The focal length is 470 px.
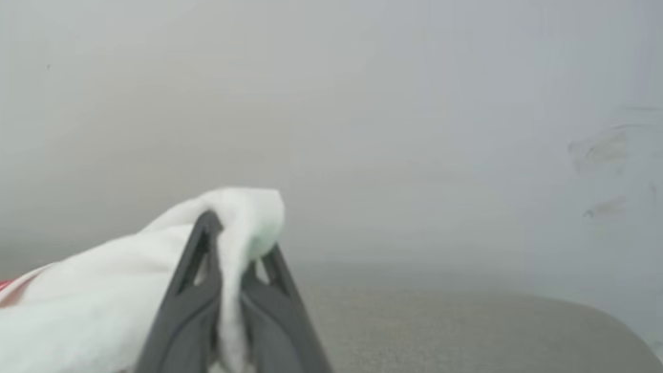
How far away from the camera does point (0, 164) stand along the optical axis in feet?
2.238

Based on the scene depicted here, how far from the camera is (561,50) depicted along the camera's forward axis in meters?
0.577

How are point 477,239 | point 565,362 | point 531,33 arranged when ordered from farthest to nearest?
point 477,239 > point 531,33 > point 565,362

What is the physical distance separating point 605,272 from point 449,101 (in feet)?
1.182

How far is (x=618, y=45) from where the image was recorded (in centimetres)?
57.5

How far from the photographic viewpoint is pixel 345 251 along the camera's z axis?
2.451 ft

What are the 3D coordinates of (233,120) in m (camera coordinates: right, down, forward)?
(-0.134, -0.091, 0.630)

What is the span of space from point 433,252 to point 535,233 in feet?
0.447

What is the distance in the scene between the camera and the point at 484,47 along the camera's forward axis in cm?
57.6

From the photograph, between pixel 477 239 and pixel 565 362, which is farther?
pixel 477 239

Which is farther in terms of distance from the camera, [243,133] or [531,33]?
[243,133]

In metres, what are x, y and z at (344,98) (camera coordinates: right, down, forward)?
(0.013, -0.111, 0.610)

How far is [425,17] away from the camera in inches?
21.94

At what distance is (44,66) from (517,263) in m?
0.739

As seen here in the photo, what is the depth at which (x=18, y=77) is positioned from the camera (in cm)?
59.9

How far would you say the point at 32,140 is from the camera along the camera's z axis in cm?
65.4

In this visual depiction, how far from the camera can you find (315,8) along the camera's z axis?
0.549 metres

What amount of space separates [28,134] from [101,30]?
0.755 feet

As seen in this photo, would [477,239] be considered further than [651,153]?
Yes

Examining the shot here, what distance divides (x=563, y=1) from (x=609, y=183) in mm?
251

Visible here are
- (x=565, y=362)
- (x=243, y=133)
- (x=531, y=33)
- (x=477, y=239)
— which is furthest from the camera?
(x=477, y=239)

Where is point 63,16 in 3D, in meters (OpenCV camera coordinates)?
(-0.346, -0.225, 0.552)

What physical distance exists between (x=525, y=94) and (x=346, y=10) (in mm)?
233
